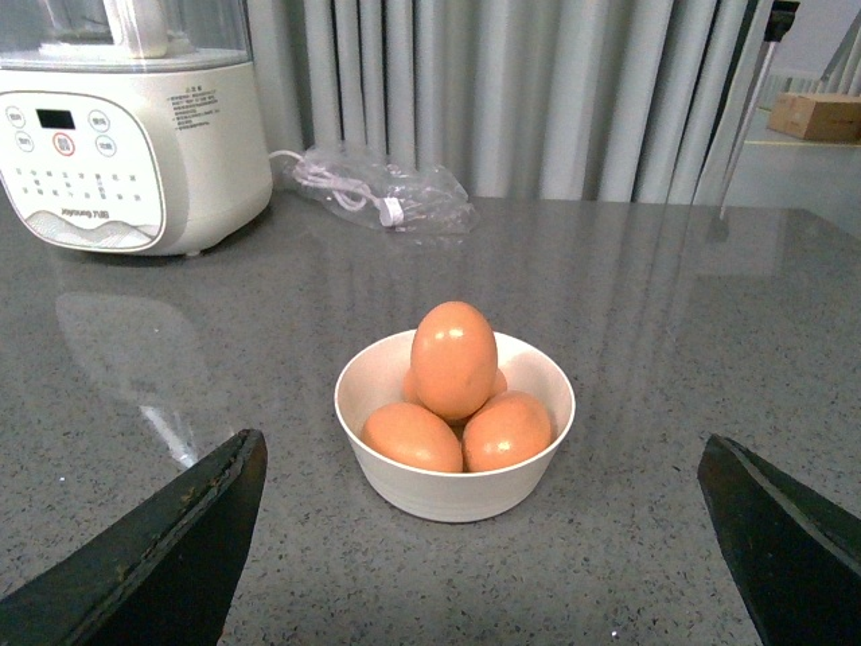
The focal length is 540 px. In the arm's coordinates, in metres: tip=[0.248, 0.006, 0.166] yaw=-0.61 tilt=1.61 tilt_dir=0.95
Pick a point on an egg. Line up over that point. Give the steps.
Egg: at (509, 431)
Going straight down, the gripper lands: below the picture
Error right in the picture: about 0.027 m
Error up in the picture: about 0.119 m
Picture right, in the arm's axes = (cos(yaw), sin(yaw)) = (cos(-0.61), sin(-0.61)) = (0.820, -0.573)
Picture up, in the arm's axes = (-sin(yaw), cos(yaw)) = (0.573, 0.820)
Move = error right * picture right + error up * picture up = 0.027 * (0.820, -0.573) + 0.119 * (0.573, 0.820) = (0.090, 0.082) m
New position = tip + move = (0.248, 0.006) + (0.090, 0.082) = (0.338, 0.088) m
Length of the move = sqrt(0.090^2 + 0.082^2) = 0.122 m
Lined up before the move (within 0.02 m)? 0.122 >= 0.02, so no
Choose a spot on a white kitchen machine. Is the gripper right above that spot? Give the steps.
White kitchen machine: at (132, 144)
Going straight down, the gripper lands: below the picture
Error right in the picture: about -0.246 m
Error up in the picture: about 0.367 m
Picture right, in the arm's axes = (cos(yaw), sin(yaw)) = (cos(-0.61), sin(-0.61)) = (0.820, -0.573)
Picture up, in the arm's axes = (-sin(yaw), cos(yaw)) = (0.573, 0.820)
Move = error right * picture right + error up * picture up = -0.246 * (0.820, -0.573) + 0.367 * (0.573, 0.820) = (0.009, 0.442) m
New position = tip + move = (0.248, 0.006) + (0.009, 0.442) = (0.257, 0.448) m
Length of the move = sqrt(0.009^2 + 0.442^2) = 0.442 m
Lined up (within 0.02 m)? 0.442 >= 0.02, so no
